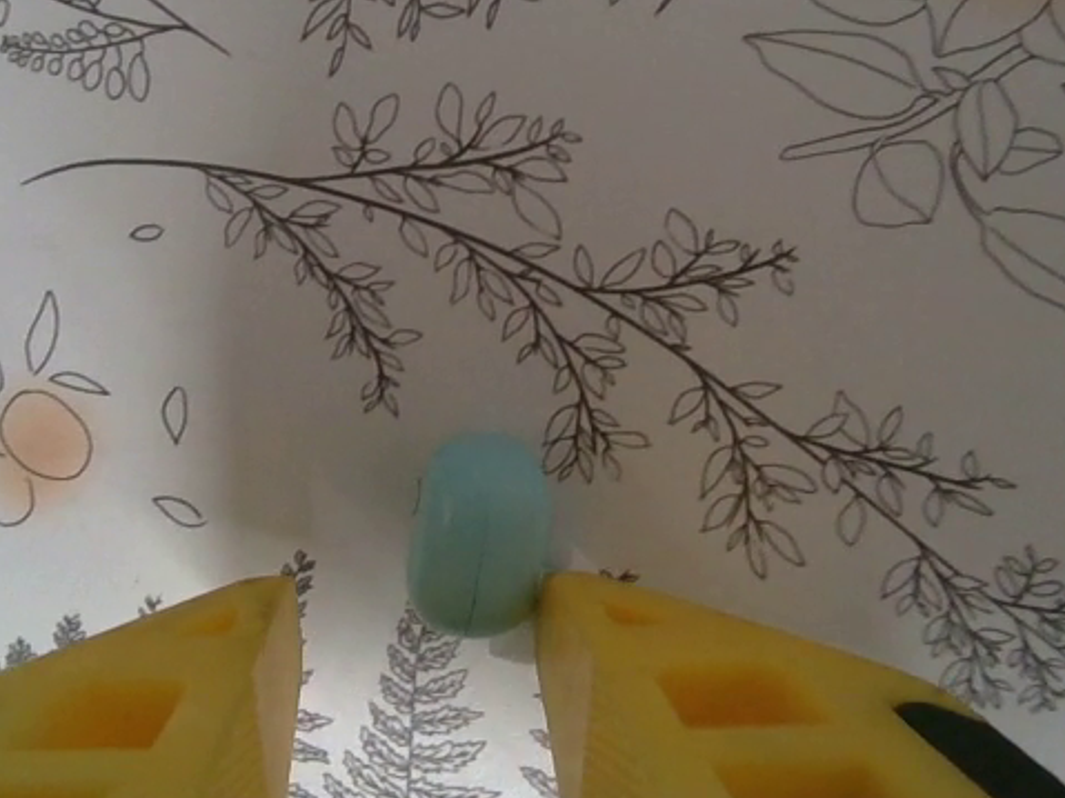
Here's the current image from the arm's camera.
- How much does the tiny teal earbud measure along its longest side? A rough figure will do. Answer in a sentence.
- It's 2 cm long.
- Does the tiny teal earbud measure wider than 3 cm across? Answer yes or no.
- no
